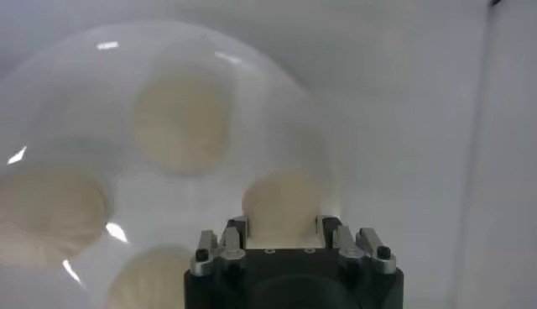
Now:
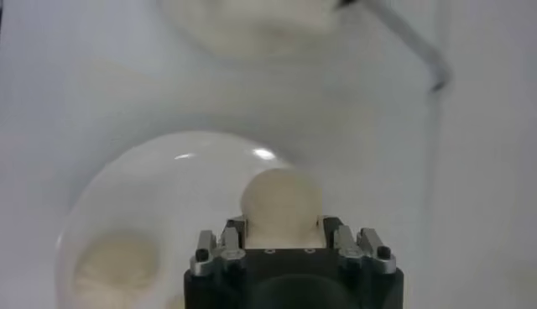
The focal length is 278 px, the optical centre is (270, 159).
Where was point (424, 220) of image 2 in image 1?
[469, 172]
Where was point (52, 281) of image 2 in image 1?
out of view
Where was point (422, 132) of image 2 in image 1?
[475, 56]
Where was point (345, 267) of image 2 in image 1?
on the gripper
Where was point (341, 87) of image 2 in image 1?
out of view
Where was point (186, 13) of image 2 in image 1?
out of view
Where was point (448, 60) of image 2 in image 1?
out of view
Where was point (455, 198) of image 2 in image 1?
[510, 146]
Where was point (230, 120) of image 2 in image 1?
[217, 16]
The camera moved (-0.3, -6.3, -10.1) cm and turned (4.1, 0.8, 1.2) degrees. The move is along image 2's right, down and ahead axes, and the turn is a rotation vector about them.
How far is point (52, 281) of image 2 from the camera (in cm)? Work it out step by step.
Same point in image 1: out of view, so can't triangulate
Depth by eye ≈ 31.2 cm
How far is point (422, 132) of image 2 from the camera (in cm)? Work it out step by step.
Same point in image 1: (475, 56)
Lens distortion: small
With the camera's turn undone = (475, 56) rotated by (-4.1, -0.8, -1.2) degrees = (462, 75)
Parallax in y = 75 − 132 = -57 px
Pixels from centre = 75 − 159 = -84 px
Depth = (focal length × move down − pixels from centre × move ahead) ÷ parallax = (278 × (-6.3) − (-84) × (-10.1)) ÷ (-57) = (-1751.4 − 848.4) ÷ (-57) = -2599.8 ÷ (-57) = 45.6 cm
